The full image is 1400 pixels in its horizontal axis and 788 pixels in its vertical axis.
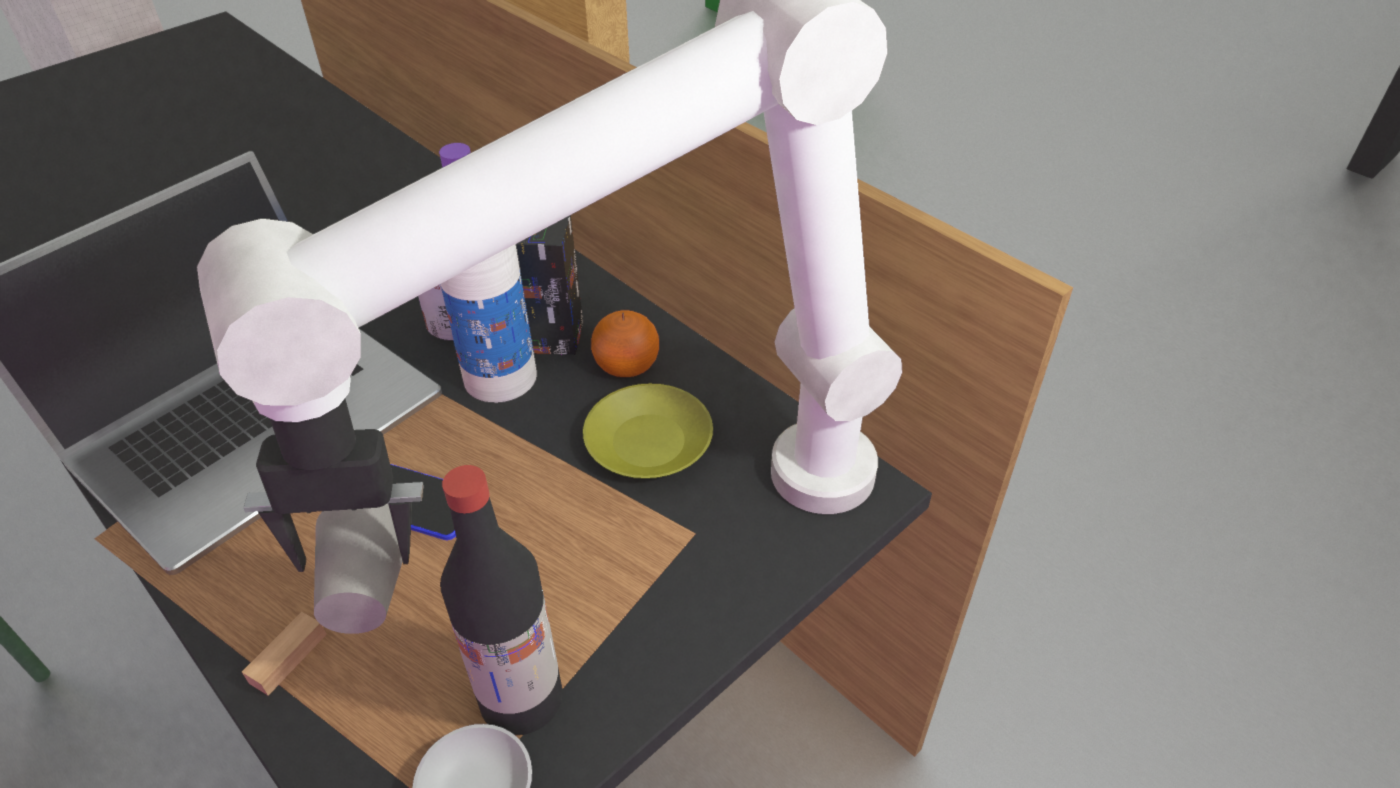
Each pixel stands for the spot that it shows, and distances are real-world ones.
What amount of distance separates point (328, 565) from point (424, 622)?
171mm

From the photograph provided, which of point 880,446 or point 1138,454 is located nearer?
point 880,446

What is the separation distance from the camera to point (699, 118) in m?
0.673

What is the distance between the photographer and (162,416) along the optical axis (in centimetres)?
114.2

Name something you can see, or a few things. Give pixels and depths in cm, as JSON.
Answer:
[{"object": "laptop", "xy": [153, 366], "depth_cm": 114.3}, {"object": "bottle", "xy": [498, 612], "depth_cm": 74.5}]

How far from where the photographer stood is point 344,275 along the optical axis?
634mm

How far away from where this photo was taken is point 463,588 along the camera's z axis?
0.739 metres

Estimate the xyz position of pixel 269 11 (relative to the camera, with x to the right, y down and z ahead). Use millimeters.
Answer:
(-1722, -1530, 3958)

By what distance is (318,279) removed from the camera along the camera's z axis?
631 millimetres

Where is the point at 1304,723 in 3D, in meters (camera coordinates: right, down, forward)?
(1.086, 0.592, 1.778)

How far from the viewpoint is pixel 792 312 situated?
3.156ft

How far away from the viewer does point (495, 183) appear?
25.44 inches

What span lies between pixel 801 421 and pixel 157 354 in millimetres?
745

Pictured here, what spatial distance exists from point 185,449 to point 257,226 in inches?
21.98

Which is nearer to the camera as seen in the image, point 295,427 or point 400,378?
point 295,427

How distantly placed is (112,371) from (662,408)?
619mm

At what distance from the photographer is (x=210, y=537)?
40.09 inches

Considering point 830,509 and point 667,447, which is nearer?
point 830,509
